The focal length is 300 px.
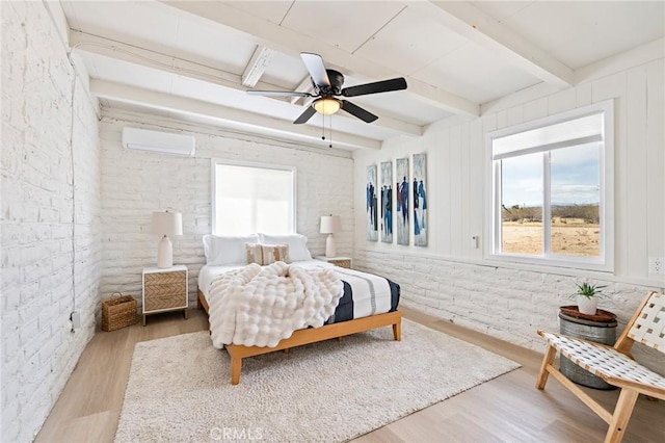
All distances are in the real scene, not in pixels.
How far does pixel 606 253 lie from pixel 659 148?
852 millimetres

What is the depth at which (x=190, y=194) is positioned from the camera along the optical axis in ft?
13.3

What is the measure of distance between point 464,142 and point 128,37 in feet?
11.2

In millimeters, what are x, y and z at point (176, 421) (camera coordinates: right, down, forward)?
(-922, 1179, 1754)

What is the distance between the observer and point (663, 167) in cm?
217

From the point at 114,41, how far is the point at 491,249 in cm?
392

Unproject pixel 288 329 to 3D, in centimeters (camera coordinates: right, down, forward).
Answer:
(-35, 85, 234)

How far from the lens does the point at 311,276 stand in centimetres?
273

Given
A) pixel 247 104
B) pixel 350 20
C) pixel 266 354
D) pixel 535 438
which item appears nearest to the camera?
pixel 535 438

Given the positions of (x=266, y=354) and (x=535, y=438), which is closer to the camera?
(x=535, y=438)

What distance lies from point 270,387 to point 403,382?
0.98 metres

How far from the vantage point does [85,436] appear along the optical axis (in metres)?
1.64

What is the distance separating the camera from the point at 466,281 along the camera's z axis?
11.5 ft

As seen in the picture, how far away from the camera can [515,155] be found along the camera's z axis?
10.3 feet

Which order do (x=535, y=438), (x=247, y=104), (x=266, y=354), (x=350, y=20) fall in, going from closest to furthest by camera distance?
(x=535, y=438)
(x=350, y=20)
(x=266, y=354)
(x=247, y=104)

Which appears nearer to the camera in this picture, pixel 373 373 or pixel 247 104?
pixel 373 373

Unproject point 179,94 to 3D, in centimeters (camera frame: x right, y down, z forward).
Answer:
(-161, -134, 313)

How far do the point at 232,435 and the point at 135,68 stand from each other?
2953mm

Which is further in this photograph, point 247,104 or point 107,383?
point 247,104

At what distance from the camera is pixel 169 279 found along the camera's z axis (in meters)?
3.49

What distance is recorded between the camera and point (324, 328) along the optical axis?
2586 millimetres

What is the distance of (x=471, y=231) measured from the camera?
137 inches

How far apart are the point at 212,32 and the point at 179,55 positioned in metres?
0.48
